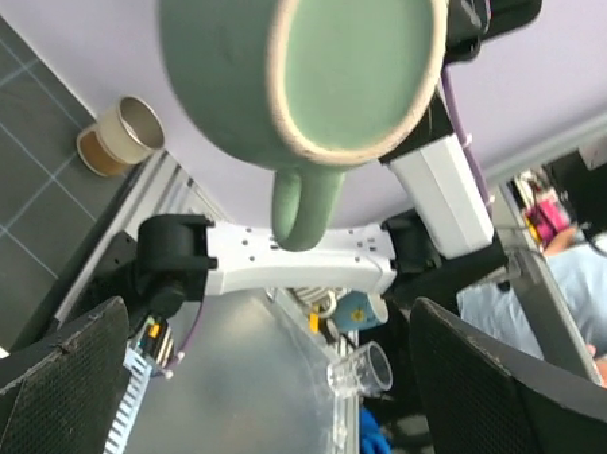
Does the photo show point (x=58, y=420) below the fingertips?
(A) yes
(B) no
A
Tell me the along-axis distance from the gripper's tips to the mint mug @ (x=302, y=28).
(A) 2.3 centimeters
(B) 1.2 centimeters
A
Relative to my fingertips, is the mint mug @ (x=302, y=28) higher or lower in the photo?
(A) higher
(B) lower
A
